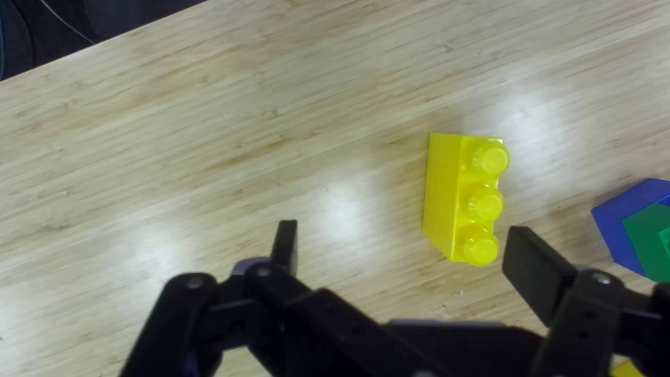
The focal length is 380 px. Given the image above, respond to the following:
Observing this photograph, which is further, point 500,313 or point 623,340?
point 500,313

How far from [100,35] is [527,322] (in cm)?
122.9

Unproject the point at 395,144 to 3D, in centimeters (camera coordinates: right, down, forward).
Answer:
(5.5, -4.3, 35.3)

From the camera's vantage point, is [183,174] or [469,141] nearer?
[469,141]

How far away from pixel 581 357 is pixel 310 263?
31.0 centimetres

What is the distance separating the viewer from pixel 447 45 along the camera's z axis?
0.339 m

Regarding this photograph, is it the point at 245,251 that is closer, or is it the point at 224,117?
the point at 224,117

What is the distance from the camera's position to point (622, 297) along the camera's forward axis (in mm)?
109

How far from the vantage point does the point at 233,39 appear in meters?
0.334

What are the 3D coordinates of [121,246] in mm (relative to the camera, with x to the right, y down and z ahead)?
(-204, 53, 365)

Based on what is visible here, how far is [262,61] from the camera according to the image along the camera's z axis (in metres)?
0.338

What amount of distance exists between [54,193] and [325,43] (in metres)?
0.284

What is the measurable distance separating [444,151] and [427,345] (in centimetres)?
24.6

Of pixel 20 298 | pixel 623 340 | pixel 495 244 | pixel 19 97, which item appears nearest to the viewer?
pixel 623 340

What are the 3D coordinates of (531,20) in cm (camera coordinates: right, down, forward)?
(17.2, -14.9, 33.6)

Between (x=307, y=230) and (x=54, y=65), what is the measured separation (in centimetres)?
26.5

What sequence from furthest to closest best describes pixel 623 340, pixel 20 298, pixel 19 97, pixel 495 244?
pixel 20 298, pixel 19 97, pixel 495 244, pixel 623 340

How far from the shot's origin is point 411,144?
0.354m

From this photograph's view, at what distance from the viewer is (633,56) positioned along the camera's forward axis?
34.3 cm

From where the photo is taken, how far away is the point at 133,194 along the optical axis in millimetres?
356

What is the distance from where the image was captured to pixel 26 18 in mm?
1059

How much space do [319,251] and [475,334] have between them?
285mm

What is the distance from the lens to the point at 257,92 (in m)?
0.342
